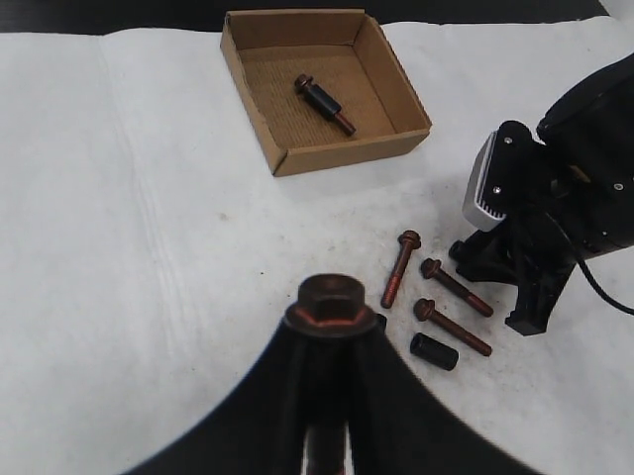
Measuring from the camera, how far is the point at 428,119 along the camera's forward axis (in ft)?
1.54

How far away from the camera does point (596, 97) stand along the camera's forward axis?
271 millimetres

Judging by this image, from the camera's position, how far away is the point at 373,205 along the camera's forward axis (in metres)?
0.45

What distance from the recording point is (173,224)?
1.226 ft

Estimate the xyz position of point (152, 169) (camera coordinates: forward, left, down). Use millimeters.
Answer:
(388, 131, -37)

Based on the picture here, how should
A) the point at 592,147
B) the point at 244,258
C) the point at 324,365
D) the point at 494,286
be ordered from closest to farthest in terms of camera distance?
the point at 324,365
the point at 592,147
the point at 244,258
the point at 494,286

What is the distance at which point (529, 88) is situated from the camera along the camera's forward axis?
61.7cm

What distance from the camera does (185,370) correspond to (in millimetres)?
329

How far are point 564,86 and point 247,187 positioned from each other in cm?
46.9

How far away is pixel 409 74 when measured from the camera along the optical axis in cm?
55.1

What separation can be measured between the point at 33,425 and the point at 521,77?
61.5 cm

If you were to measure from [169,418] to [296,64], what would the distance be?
343 mm

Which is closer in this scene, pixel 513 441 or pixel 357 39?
pixel 513 441

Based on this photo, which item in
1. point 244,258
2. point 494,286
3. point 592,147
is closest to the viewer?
point 592,147

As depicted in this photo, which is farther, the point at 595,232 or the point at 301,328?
the point at 595,232

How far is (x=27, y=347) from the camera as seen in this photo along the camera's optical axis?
0.30m

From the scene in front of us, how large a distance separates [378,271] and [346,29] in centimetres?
26.5

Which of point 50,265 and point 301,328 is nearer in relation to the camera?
point 301,328

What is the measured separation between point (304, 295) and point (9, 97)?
368 millimetres

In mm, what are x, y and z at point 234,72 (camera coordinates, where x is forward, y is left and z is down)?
(448, 76, -131)

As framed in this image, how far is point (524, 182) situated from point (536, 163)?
0.02 meters

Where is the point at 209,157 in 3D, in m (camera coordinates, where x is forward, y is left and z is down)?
(0.411, 0.091, -0.049)

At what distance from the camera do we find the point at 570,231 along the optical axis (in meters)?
0.32
